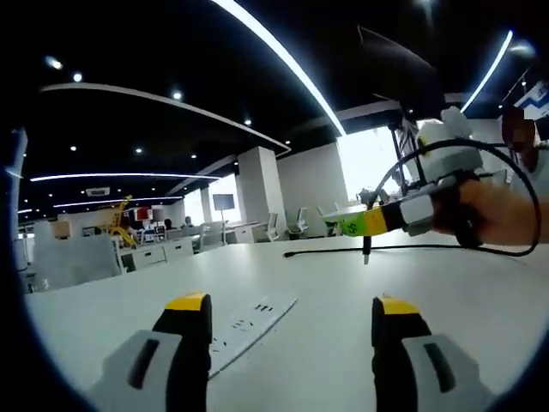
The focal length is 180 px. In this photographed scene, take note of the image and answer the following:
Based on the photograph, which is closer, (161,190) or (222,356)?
(222,356)

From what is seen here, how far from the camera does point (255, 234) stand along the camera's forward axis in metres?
3.533

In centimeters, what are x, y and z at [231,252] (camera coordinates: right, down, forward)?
(-22.9, 16.8, 68.7)

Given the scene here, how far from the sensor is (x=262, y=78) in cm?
217.7

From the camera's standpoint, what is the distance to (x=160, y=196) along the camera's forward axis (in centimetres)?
535.3

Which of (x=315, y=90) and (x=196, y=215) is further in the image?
(x=196, y=215)

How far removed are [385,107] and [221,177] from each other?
5.479m

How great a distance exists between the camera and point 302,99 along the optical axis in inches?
113.11

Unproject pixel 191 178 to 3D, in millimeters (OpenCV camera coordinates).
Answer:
(-3148, -1063, 5240)

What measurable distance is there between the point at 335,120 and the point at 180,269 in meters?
3.682

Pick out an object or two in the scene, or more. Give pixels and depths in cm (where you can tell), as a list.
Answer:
- plug [365, 252]
- white power strip [248, 318]: 19.2 cm
- desk [327, 344]: 12.7 cm

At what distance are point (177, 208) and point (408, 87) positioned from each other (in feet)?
24.951

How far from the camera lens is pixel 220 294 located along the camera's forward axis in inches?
10.82

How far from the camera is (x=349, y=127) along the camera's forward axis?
401.2 centimetres

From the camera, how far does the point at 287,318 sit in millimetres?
186

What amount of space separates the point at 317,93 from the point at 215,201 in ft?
9.533

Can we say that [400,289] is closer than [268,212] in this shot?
Yes

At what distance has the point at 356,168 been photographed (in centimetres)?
427.8
